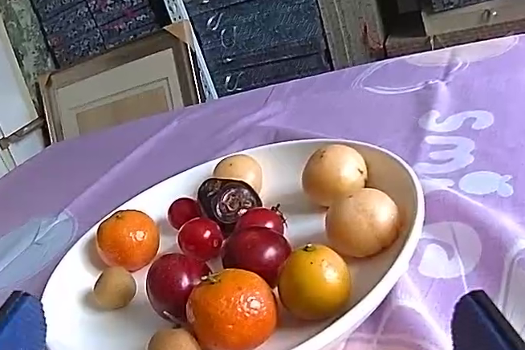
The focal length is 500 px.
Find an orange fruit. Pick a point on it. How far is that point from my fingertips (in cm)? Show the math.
Where the fingertips would meet: pixel (250, 293), depth ≈ 12.9 cm
Orange fruit: pixel (232, 311), depth ≈ 23.7 cm
Forward = object depth − fingertip depth = 23.7 − 12.9 = 10.8 cm
Right of the fingertips ≈ -0.8 cm
Down from the fingertips ≈ 4.0 cm
Straight-line distance = √(forward² + right² + down²) = √(10.8² + (-0.8)² + 4.0²) = 11.5 cm
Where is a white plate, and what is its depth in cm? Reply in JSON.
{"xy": [98, 344], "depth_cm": 28.4}
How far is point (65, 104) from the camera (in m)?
1.66
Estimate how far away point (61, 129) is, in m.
1.70
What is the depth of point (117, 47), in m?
1.62
